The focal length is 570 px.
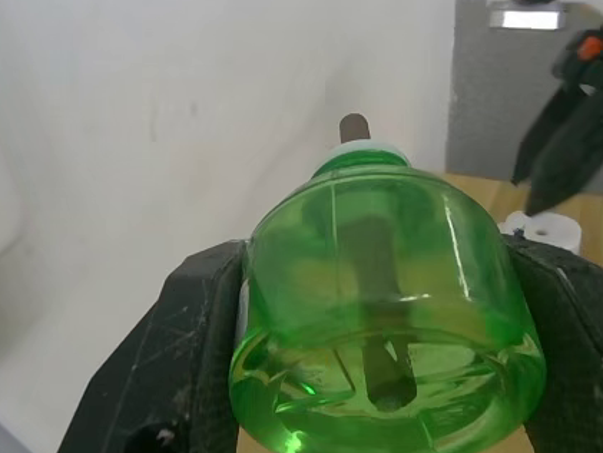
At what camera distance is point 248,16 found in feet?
1.034

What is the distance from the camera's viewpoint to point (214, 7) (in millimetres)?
289

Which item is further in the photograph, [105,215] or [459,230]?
[105,215]

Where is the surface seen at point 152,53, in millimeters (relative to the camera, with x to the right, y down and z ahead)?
(-68, -78, 258)

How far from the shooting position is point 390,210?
3.13 inches

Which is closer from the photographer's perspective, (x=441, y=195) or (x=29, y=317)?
(x=441, y=195)

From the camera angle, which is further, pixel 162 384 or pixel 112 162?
pixel 112 162

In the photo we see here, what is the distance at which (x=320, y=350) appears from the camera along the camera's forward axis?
7.1 centimetres

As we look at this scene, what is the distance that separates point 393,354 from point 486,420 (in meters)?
0.021

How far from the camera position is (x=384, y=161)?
9.9 cm

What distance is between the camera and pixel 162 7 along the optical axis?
0.844 feet

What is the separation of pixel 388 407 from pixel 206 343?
0.092 feet

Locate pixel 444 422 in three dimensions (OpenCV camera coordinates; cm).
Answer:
(2.1, 2.8, 8.1)

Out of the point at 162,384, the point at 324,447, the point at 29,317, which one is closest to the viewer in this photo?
the point at 162,384

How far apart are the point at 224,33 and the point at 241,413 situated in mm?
258

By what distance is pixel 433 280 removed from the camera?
7.0 cm

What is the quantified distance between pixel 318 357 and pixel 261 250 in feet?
0.062

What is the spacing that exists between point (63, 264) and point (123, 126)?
64 millimetres

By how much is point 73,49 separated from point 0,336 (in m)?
0.110

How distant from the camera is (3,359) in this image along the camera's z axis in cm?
21.1

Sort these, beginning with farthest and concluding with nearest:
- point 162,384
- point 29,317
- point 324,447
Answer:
point 29,317
point 324,447
point 162,384

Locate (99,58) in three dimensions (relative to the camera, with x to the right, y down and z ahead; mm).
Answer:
(-82, -69, 232)

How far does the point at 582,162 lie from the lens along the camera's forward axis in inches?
10.70
